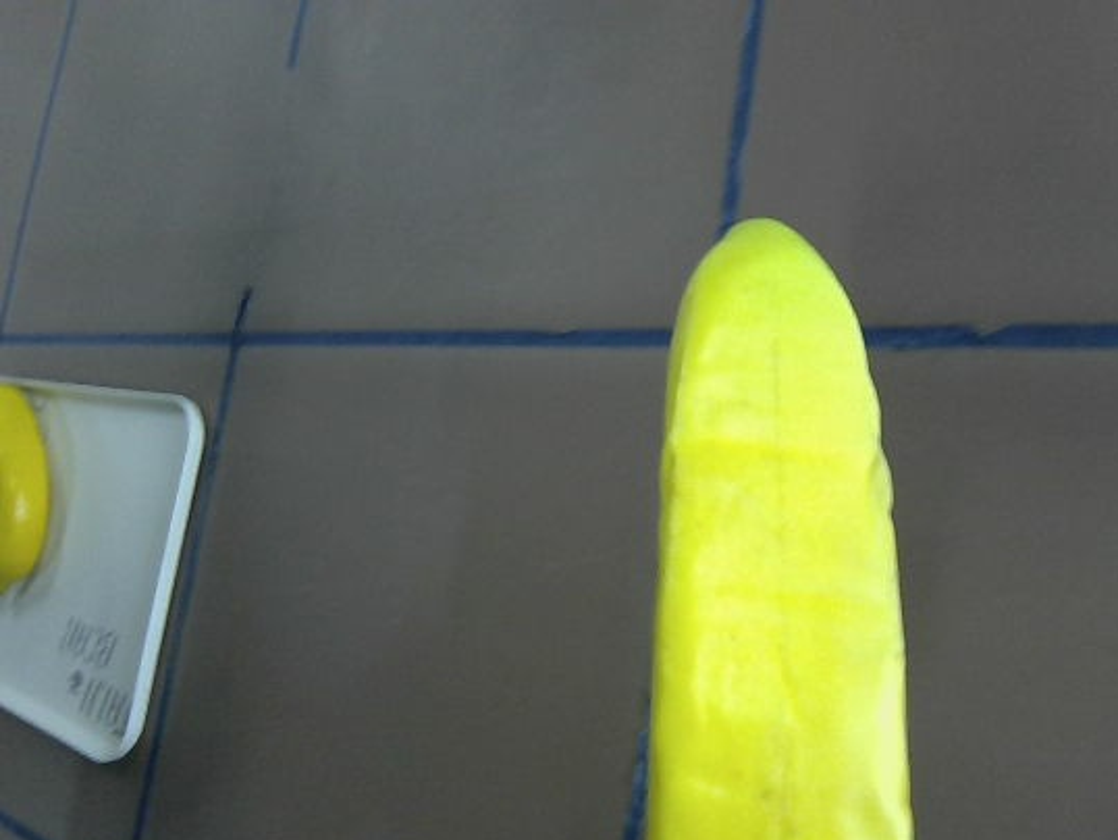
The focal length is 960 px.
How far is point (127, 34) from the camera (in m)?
0.870
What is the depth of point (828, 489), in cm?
12.4
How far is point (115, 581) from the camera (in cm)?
72.9
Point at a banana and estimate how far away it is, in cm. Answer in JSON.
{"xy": [778, 820], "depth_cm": 10.8}
